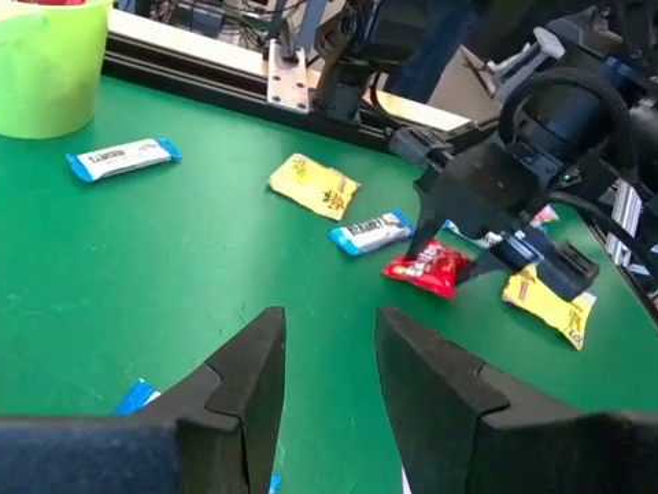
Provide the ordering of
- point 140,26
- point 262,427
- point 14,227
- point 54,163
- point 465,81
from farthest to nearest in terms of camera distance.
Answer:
point 465,81 → point 140,26 → point 54,163 → point 14,227 → point 262,427

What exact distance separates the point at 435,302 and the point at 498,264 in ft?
0.226

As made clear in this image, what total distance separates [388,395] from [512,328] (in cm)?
34.0

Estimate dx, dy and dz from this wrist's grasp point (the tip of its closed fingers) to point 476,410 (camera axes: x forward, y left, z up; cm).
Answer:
(-4.8, -1.8, -0.2)

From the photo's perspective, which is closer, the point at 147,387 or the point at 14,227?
the point at 147,387

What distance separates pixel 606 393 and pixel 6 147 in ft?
1.757

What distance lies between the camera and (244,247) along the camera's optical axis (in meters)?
0.355

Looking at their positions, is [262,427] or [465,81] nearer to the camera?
[262,427]

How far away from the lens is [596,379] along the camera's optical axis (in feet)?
1.295

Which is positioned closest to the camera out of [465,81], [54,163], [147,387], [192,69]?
[147,387]

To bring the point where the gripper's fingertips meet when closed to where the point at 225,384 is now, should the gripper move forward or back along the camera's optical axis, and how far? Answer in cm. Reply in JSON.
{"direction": "back", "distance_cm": 4.5}

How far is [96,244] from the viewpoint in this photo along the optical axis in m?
0.305

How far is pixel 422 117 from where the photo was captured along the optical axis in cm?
66.1

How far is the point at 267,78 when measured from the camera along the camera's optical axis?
0.533 metres

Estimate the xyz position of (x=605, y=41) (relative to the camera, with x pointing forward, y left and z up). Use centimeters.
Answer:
(28.7, -17.0, 12.7)

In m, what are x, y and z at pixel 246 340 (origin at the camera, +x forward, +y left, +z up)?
(0.083, 0.016, -0.018)

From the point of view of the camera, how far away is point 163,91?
0.473 m

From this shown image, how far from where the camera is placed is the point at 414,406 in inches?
3.23

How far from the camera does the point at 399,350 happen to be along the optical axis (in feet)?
0.291

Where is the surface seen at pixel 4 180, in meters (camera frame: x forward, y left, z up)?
(0.315, 0.245, 0.050)

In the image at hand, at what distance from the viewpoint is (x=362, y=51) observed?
453mm

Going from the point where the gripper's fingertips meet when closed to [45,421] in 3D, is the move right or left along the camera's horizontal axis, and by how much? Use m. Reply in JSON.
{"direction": "left", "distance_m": 0.024}

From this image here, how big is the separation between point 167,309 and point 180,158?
171 millimetres

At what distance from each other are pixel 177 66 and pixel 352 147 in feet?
0.741

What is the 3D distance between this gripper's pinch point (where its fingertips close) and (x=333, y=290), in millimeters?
248

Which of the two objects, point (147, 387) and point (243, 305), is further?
point (243, 305)

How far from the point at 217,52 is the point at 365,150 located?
0.243 meters
